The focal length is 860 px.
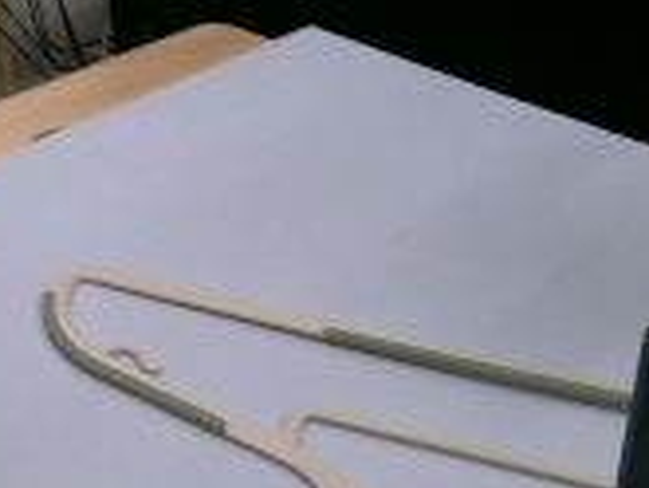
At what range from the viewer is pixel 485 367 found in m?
0.394

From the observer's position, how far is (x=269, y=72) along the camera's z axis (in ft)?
2.101

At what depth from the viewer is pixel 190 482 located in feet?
1.052

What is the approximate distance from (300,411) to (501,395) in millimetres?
91

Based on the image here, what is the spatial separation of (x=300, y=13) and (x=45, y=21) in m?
0.762

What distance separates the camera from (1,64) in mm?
1718

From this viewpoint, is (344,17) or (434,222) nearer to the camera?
(434,222)

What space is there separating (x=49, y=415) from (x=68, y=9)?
1814 mm

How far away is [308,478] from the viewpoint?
0.330 meters

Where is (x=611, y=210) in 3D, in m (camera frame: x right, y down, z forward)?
(0.159, -0.017, 0.531)

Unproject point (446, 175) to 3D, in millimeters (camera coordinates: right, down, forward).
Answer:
(70, -40, 542)

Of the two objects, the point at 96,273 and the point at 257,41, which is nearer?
the point at 96,273

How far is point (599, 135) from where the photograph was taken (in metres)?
0.610

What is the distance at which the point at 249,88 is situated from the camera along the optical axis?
0.612 meters

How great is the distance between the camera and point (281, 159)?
0.537m

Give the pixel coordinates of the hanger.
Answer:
(418, 450)

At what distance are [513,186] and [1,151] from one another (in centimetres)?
32.1

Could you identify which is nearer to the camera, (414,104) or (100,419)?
(100,419)
